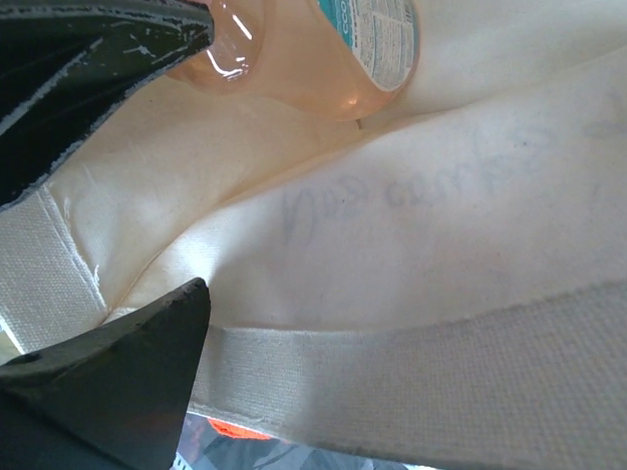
From the viewpoint of this photo, the spot at (86, 36) is 3.3 inches away.
Out of the spot at (244, 370) and the spot at (316, 442), closest to the camera is the spot at (316, 442).
By my estimate, the spot at (385, 244) is 4.7 inches from the camera.
The distance from the camera to the spot at (79, 415) is 2.7 inches.
Measured from the camera, the spot at (471, 144) is 4.6 inches away.
The depth of the spot at (117, 147) is 5.5 inches.
From the spot at (316, 442) to the spot at (385, 244) it is 2.3 inches.
